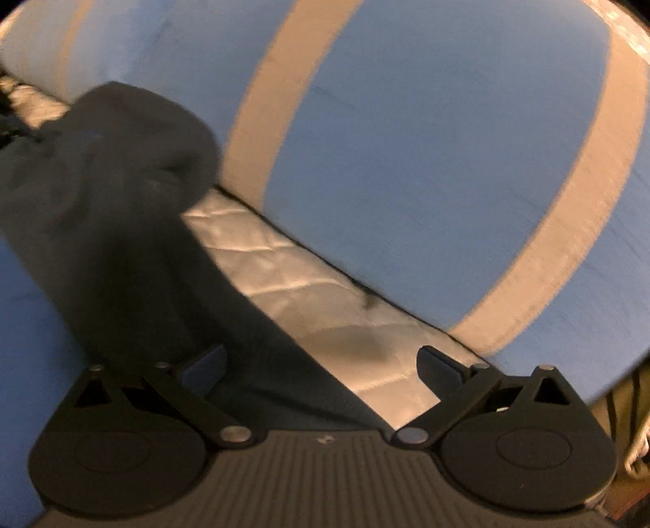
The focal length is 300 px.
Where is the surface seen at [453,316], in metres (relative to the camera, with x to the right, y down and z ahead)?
(0.095, 0.031, 0.207)

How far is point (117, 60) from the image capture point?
0.209 m

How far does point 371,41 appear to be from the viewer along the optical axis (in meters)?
0.149

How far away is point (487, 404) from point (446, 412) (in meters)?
0.021

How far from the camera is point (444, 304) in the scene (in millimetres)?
205

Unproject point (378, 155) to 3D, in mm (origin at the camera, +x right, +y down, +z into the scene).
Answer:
(34, -75, 177)

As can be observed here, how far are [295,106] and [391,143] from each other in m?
0.070

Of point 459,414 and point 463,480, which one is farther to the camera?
point 459,414

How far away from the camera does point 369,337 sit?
20.3 centimetres

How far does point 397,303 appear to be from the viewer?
0.220 metres

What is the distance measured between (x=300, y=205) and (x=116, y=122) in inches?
7.12

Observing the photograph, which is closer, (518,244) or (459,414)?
(459,414)

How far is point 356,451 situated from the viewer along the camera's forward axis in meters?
0.051

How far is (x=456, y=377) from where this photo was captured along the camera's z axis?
0.301 ft

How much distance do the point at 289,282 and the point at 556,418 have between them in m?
0.197

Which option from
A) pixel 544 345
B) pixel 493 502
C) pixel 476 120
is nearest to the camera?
pixel 493 502

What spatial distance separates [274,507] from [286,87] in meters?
0.218

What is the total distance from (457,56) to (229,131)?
17.1 cm

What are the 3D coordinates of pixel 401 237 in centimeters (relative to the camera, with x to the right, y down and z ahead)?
(5.1, -2.4, 19.5)

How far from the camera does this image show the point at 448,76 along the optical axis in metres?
0.144

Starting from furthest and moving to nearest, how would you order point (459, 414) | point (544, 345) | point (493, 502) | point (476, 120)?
point (544, 345), point (476, 120), point (459, 414), point (493, 502)

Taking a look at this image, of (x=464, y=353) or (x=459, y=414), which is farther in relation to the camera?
(x=464, y=353)
